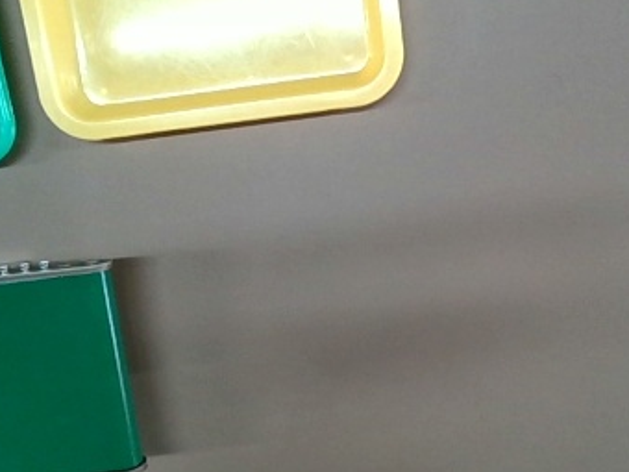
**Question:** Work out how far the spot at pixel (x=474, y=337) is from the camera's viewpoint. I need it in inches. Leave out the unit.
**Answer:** 22.6

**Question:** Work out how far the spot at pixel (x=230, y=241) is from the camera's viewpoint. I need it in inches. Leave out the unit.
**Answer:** 22.4

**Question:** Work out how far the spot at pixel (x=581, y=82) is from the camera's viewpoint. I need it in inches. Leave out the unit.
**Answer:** 21.0

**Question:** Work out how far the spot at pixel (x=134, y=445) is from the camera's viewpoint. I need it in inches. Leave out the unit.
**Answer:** 21.1

